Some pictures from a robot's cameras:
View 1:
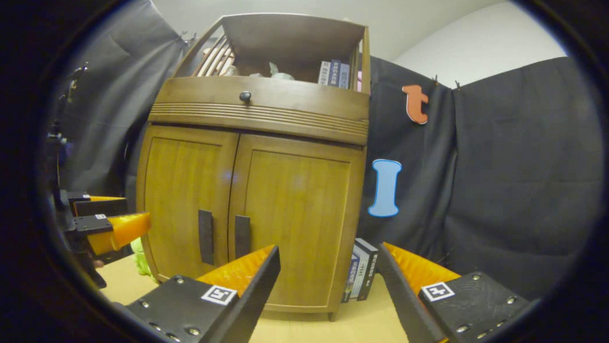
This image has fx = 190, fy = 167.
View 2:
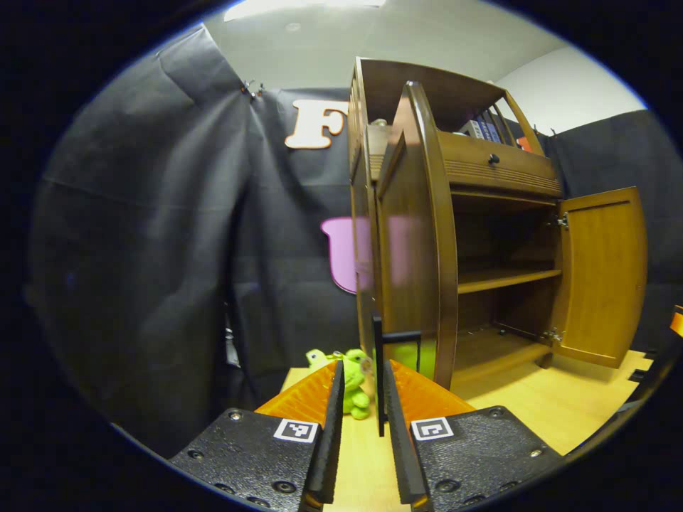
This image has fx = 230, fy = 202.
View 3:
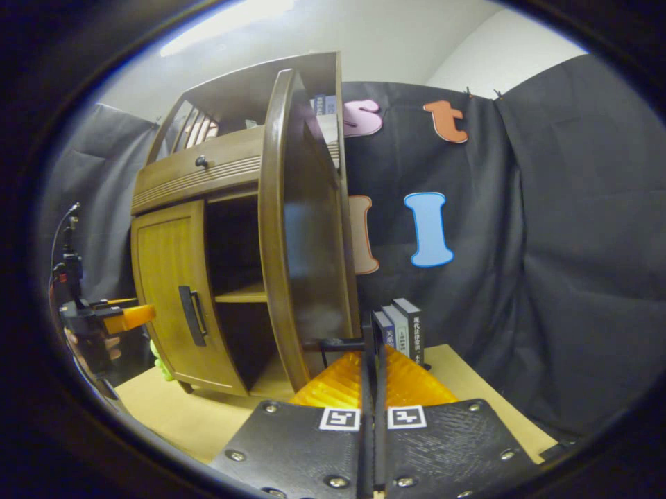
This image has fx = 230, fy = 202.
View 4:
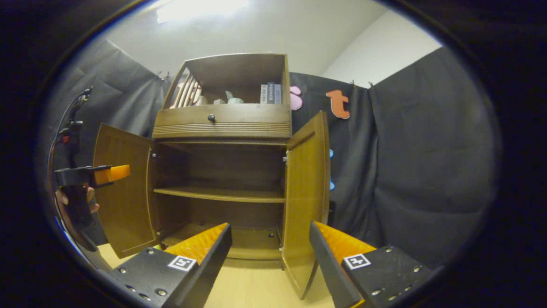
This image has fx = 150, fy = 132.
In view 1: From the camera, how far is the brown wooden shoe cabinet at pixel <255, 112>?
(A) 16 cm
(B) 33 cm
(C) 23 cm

B

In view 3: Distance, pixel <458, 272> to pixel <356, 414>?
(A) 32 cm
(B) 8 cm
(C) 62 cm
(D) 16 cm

C

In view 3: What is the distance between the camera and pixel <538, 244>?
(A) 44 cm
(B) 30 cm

A

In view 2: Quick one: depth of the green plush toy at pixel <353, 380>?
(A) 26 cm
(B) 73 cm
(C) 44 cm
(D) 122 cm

C

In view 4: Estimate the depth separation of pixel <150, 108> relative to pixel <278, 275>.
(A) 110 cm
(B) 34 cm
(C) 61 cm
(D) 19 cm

B

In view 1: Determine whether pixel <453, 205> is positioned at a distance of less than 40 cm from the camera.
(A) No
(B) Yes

A

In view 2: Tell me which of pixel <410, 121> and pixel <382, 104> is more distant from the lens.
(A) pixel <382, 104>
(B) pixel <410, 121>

A

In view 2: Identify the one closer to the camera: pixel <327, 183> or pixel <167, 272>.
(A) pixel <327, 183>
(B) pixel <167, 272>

B

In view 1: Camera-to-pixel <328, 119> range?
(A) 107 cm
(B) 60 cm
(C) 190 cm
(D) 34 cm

D

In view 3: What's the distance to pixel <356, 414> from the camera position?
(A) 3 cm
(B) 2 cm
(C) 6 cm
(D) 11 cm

C

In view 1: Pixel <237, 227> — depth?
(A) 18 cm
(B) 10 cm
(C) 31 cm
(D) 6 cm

C

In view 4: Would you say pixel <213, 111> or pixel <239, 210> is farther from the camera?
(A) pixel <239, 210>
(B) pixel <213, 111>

A

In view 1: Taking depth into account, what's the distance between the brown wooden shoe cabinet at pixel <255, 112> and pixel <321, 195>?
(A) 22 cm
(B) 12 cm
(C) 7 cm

A

